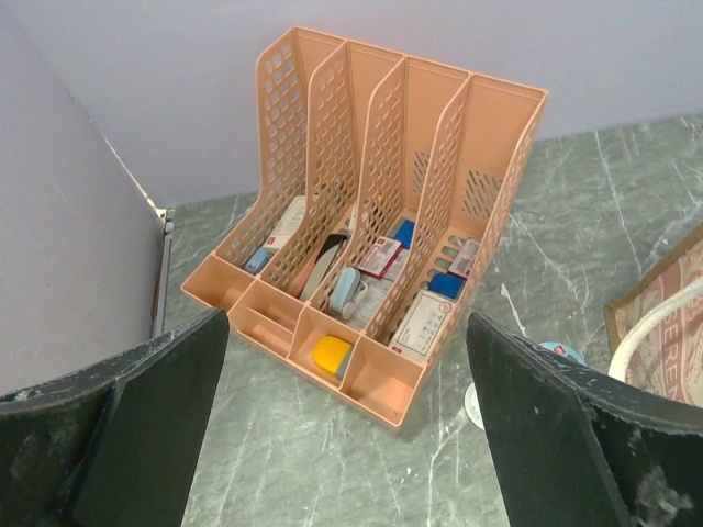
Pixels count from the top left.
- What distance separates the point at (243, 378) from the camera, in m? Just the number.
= 0.583
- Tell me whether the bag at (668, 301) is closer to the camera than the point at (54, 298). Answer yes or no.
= Yes
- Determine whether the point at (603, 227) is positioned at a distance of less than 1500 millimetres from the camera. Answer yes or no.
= Yes
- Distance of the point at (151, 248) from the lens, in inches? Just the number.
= 28.2
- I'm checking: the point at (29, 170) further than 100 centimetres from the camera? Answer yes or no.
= No
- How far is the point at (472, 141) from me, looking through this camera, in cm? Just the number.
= 52.9
